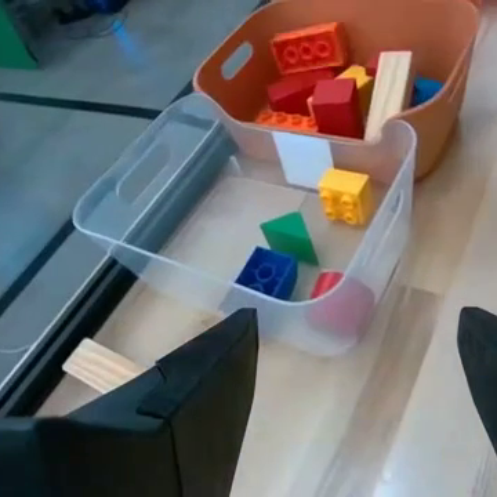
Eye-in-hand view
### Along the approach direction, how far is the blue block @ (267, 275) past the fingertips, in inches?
7.0 in

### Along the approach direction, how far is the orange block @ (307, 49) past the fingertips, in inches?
13.2 in

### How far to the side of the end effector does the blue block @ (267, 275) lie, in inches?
left by 1.7 in

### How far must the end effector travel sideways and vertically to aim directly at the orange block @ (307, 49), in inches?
left by 0.8 in / up by 3.5 in

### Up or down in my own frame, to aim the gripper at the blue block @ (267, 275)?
down

